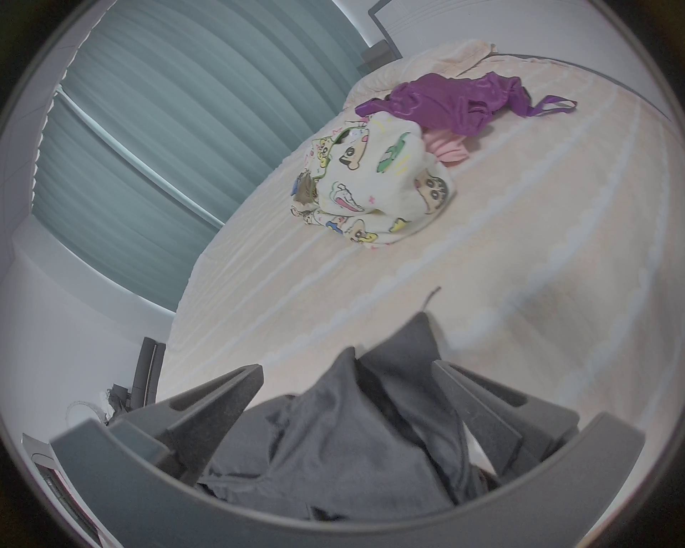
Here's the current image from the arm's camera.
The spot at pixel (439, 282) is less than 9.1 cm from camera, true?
no

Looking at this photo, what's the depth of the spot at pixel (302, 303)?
Maybe 23.9 cm.

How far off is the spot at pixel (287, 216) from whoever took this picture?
Estimated at 42.4 cm.

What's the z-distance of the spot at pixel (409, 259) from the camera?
Roughly 17.8 cm from the viewpoint.

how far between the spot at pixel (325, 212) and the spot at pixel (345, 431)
That's roughly 26.9 cm.

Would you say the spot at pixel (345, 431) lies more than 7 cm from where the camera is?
yes

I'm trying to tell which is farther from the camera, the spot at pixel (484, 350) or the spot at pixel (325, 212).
I think the spot at pixel (325, 212).

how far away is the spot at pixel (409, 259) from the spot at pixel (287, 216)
About 34.0 cm apart.

